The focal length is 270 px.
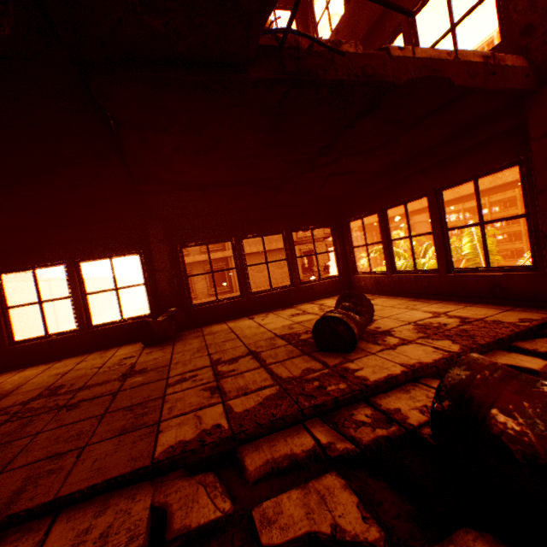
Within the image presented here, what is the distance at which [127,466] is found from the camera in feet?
6.07

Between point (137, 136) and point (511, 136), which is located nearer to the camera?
point (137, 136)

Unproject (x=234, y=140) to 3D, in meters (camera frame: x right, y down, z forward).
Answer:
(-0.44, -1.50, 3.09)

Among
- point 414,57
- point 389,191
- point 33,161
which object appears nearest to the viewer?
point 414,57

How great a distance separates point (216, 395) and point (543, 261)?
172 inches

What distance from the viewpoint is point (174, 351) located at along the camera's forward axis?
4613mm

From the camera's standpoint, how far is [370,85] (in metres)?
2.52

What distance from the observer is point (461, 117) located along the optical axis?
11.3 ft

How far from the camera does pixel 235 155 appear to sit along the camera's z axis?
3.49 meters

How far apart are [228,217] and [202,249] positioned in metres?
13.5

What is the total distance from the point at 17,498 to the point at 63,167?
3.03 metres

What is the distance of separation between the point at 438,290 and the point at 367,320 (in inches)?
96.5

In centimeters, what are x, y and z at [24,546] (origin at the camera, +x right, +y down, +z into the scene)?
(-133, 145, 146)

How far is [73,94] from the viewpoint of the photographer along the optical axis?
200cm

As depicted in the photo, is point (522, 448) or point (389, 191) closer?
point (522, 448)

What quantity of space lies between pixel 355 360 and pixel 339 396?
0.74 meters

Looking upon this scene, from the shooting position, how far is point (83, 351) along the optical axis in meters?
5.73

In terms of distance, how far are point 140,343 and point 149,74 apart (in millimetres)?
5228

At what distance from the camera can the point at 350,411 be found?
7.17 ft

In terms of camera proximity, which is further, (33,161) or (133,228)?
(133,228)

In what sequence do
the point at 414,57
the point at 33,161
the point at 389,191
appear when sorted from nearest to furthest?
the point at 414,57, the point at 33,161, the point at 389,191

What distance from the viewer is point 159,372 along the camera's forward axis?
3.69 meters

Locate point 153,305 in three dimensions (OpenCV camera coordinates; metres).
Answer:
(-2.75, 0.74, 6.27)
